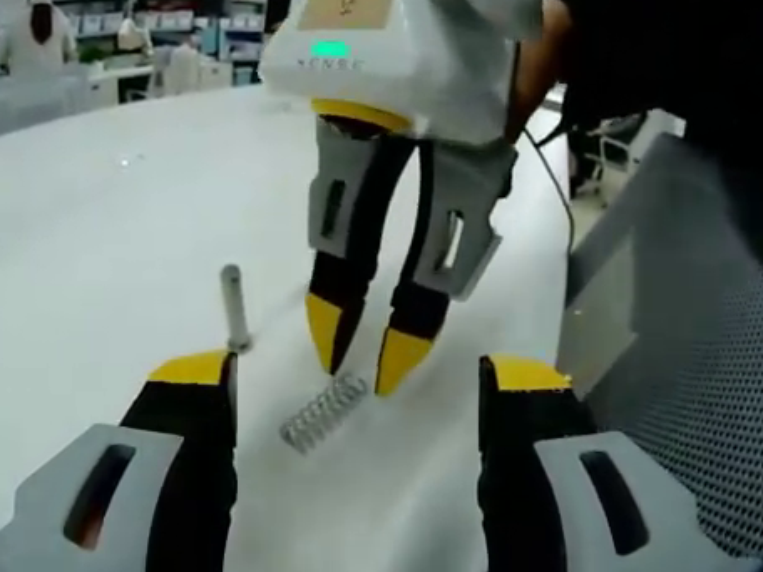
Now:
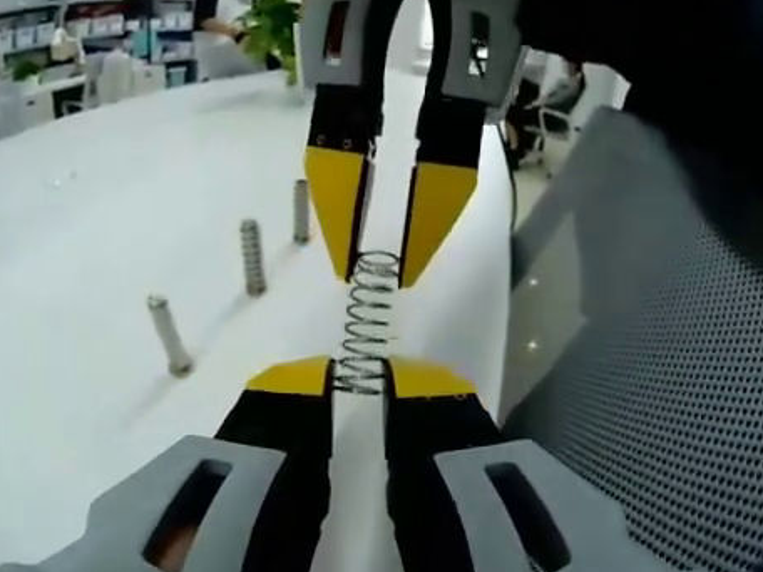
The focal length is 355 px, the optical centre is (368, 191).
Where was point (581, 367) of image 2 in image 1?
[624, 382]
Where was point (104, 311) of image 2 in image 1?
[165, 284]
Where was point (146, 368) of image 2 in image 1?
[203, 341]
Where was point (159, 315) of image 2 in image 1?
[230, 289]
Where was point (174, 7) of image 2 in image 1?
[244, 8]
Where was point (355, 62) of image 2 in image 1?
moved
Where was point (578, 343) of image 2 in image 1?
[623, 359]
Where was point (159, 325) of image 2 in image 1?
[228, 299]
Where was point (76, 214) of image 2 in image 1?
[141, 193]
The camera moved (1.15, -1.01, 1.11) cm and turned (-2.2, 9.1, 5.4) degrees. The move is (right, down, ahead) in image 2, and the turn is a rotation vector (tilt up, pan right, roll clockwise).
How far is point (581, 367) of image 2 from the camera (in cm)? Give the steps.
In image 1: (624, 382)
Lens distortion: too large to triangulate
Depth ≈ 16.7 cm
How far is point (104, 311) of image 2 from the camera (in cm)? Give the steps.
In image 1: (165, 284)
Lens distortion: too large to triangulate
Depth ≈ 19.7 cm
